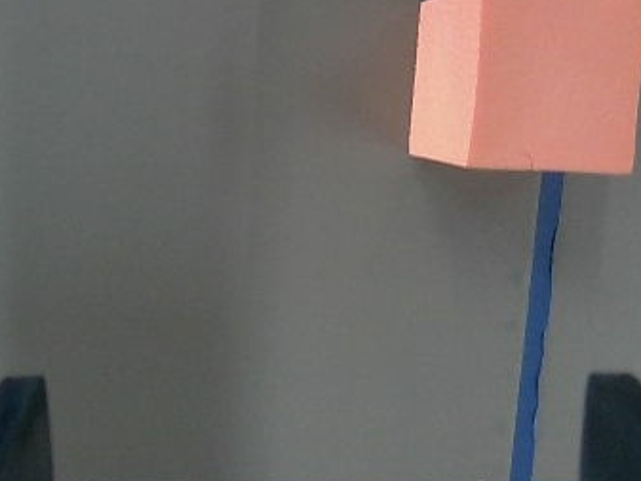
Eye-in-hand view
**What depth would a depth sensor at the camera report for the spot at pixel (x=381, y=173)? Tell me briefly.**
Close to 33.7cm.

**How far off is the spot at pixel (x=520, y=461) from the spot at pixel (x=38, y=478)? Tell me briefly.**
About 26.7cm apart.

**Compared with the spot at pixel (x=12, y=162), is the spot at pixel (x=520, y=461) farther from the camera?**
Yes.

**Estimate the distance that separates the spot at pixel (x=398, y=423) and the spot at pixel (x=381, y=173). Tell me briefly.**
Somewhere around 9.8cm.

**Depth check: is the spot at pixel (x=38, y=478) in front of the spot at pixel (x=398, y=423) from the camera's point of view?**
Yes.

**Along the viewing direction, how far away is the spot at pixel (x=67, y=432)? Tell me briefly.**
Looks like 33.1cm.

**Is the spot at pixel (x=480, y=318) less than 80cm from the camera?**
Yes.

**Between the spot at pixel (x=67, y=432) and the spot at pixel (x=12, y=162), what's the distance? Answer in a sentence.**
It's about 10.3cm.

